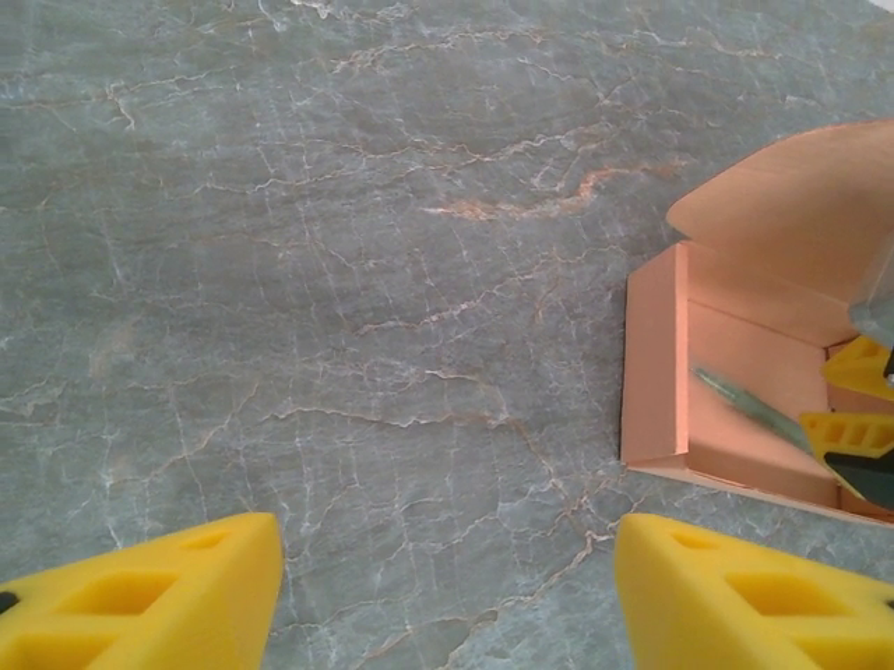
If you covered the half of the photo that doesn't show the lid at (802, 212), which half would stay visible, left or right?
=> right
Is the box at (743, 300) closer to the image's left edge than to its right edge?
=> no
